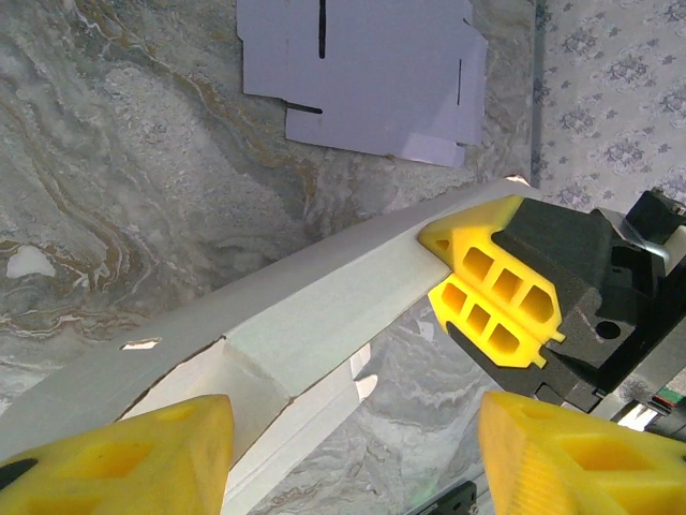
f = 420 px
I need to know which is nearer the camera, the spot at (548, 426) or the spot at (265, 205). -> the spot at (548, 426)
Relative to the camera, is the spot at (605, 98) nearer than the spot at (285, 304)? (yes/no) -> no
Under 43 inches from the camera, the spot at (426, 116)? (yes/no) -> yes
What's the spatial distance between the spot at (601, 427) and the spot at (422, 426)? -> 17.2 inches
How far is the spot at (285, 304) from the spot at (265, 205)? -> 8.5 inches
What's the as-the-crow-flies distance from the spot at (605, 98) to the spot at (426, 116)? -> 13.5 inches
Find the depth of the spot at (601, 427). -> 2.8 inches
